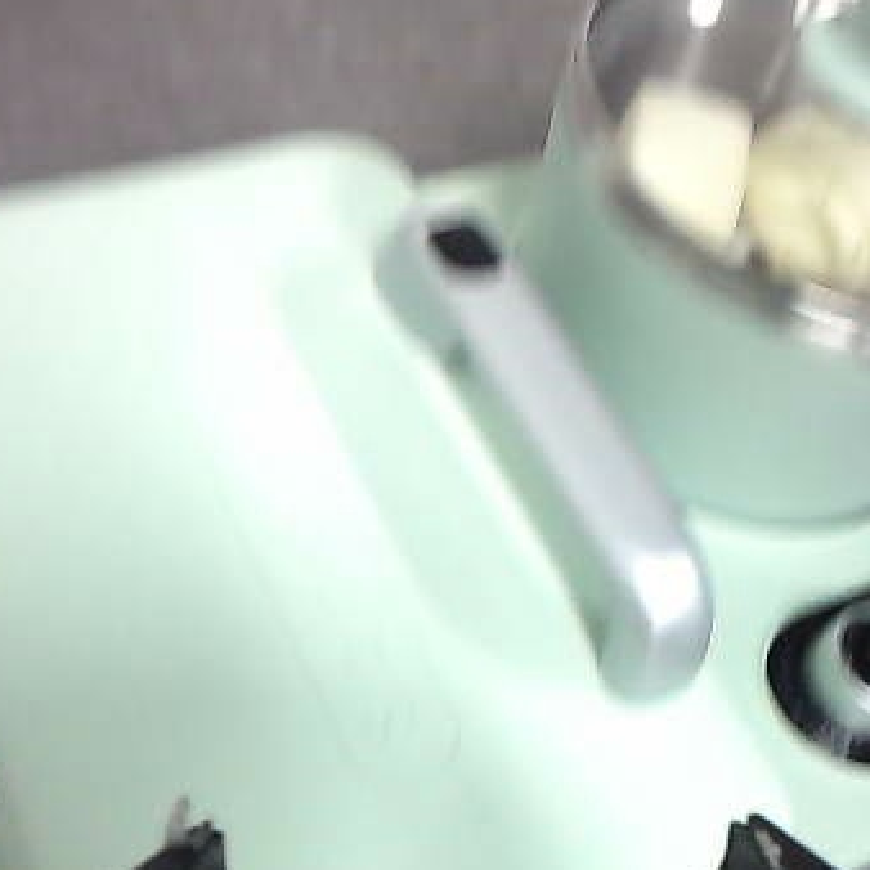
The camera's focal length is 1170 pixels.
Which direction, left or right as seen in the image, should the smooth bun at (688,163) be nudged to get it farther from the pleated bun at (830,204)? Answer: left
If a robot correctly reported which side of the smooth bun at (688,163) the pleated bun at (830,204) is on, what did it report, left or right? Answer: right
